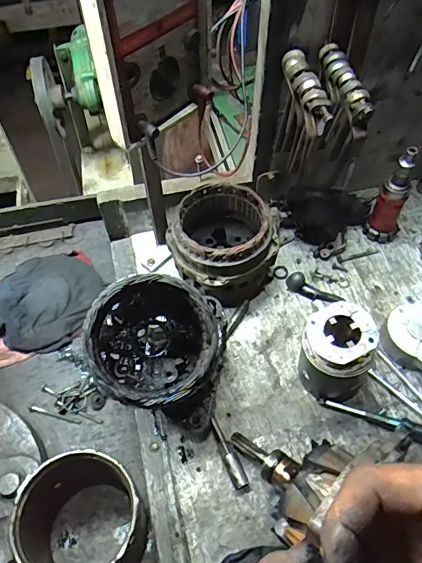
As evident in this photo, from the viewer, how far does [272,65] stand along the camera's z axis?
19.92 inches

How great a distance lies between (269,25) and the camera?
0.467 metres

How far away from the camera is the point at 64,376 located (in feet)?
1.956

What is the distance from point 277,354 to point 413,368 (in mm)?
167

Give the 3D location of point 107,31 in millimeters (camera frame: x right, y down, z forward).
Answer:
(-80, -194, 348)

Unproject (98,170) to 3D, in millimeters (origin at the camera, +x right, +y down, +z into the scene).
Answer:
(-235, -231, 936)

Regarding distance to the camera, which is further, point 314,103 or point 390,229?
point 390,229

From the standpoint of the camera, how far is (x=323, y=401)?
53.6 centimetres

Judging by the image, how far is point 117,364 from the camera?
496mm

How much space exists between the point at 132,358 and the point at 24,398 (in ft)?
0.602

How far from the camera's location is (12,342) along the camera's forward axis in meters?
0.616

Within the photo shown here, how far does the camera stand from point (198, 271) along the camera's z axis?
1.788 ft

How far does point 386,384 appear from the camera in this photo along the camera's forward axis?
55.5cm

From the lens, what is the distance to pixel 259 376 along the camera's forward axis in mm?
563

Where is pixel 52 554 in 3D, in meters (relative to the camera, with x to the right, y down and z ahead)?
(-0.169, 0.291, 0.478)

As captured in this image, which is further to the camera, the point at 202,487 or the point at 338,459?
the point at 202,487

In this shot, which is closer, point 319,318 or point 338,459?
point 338,459

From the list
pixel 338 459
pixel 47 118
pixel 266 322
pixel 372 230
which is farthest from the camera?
pixel 47 118

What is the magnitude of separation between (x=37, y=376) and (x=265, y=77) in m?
0.475

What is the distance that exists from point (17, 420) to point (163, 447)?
178 mm

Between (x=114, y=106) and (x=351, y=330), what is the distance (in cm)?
32.8

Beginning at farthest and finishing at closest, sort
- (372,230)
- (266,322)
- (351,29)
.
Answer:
(372,230) > (266,322) > (351,29)

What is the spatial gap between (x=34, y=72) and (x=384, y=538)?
0.770 metres
